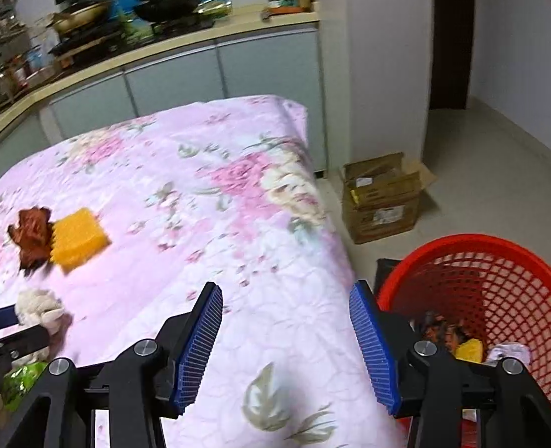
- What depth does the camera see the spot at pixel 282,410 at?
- 162 mm
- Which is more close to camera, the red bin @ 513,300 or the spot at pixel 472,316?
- The red bin @ 513,300
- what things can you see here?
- a table with a floral cloth, a yellow item, a dark brown item, a whitish bundled item, something green, a red round container with things in it, a cardboard box on the floor and black gripper fingers.
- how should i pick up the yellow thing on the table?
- line the gripper up over it and close gently on its sides, without bumping the dark brown item right next to it.
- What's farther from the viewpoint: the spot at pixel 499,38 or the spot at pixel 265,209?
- The spot at pixel 499,38
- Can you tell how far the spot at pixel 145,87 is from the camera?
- 1008 mm
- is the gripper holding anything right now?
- no, nothing
